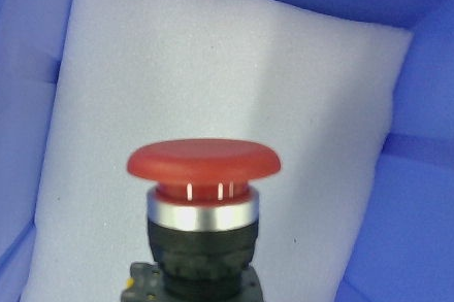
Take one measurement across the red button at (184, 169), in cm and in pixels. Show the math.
Real size ≈ 4.0 cm
Opposite edges: (128, 168), (275, 172)
Size in pixels = √((275 - 128)² + (172 - 168)²) = 147 px
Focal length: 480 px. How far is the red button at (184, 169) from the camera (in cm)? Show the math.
Depth = focal length × real size / size in pixels = 480 × 4.0 / 147 = 13.1 cm
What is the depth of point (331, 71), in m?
0.256
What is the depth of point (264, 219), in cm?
26.7
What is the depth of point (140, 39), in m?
0.246
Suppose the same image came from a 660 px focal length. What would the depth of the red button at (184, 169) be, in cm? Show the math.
Depth = focal length × real size / size in pixels = 660 × 4.0 / 147 = 18.0 cm
